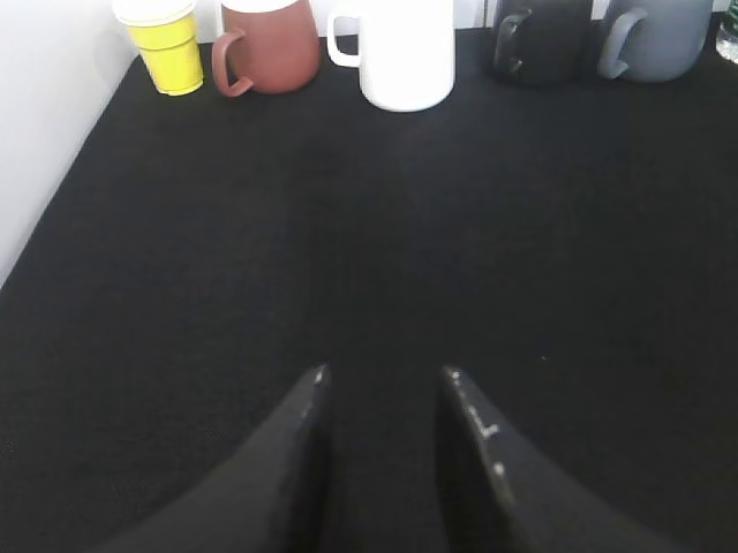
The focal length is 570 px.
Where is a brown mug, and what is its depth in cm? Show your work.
Position in the image: (266, 46)
Edge pixels: (212, 48), (319, 48)
Size in pixels = 319 − 212 = 107 px
Real size ≈ 10.5 cm
Distance = focal length × real size ÷ size in pixels = 570 × 10.5 ÷ 107 = 55.9 cm
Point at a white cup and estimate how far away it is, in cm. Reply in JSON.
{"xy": [404, 51], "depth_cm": 48.4}
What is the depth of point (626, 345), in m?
0.326
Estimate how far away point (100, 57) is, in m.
0.568
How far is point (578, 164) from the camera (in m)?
0.441
